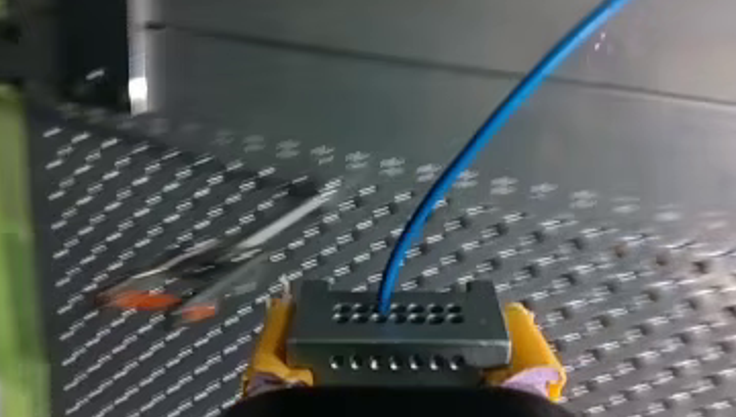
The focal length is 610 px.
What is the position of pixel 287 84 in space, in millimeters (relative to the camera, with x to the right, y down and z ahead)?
(-43, -66, 336)

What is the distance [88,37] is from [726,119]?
0.335 m

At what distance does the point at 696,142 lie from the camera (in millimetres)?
288

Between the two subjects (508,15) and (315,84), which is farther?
(315,84)

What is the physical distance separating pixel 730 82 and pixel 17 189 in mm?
410

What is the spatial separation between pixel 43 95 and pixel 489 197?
0.270 metres

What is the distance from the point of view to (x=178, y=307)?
196 mm

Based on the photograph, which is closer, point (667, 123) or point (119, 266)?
point (667, 123)

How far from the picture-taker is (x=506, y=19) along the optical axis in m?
0.298

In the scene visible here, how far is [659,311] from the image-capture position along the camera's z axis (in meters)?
0.312

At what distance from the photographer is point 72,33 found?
360 millimetres

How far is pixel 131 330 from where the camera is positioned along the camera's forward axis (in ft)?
1.335

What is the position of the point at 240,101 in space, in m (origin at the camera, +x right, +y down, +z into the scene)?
(-0.070, -0.059, 0.346)

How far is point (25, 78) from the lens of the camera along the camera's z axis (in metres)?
0.379

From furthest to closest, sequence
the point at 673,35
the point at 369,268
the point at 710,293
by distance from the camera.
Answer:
the point at 369,268, the point at 710,293, the point at 673,35

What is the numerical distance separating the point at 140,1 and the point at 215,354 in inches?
8.40

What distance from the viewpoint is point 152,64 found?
35.5 centimetres
